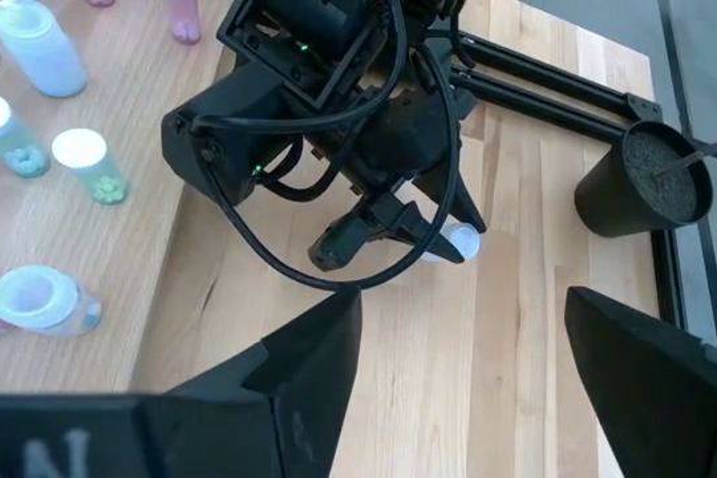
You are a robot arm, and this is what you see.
Sideways move to line up with the plant pot seen at [623, 210], please.
a) left 204 mm
b) right 204 mm
Answer: b
Before grasping the bottle seen at [39, 45], does the gripper need to go left?
a) No
b) Yes
Answer: b
quick one: wrist camera frame, up or down for the fingers to point at the bottle seen at [39, 45]
a) down
b) up
Answer: b
Forward gap along the gripper's pointing direction between gripper tips and the plant pot seen at [623, 210]?
a) 203 mm
b) 340 mm
Answer: b
i need the depth for the bottle seen at [39, 45]
a) 69 mm
b) 34 mm
c) 138 mm
d) 277 mm
Answer: d
